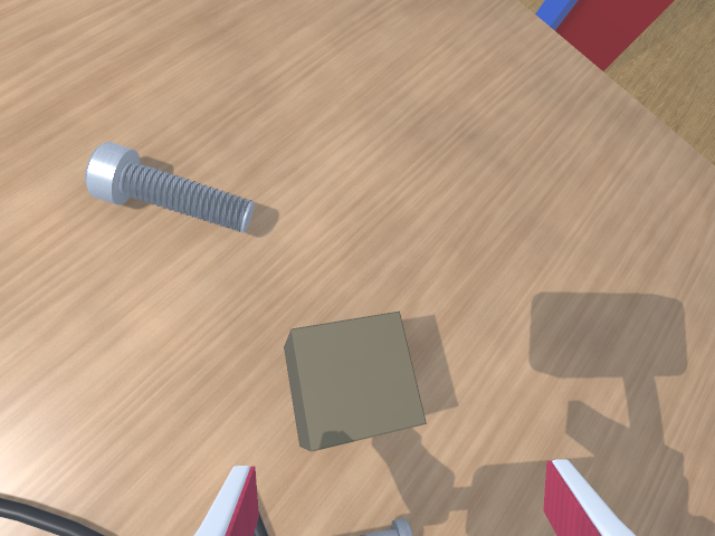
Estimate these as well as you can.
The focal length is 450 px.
The distance from the spot at pixel (353, 162) to the cube at (352, 381) is 155 mm.
Out of the cube at (352, 381) and the bolt at (155, 187), the one further from the camera is the bolt.
Taking depth into account, the bolt at (155, 187) and the spot at pixel (20, 27) are 150 mm apart.
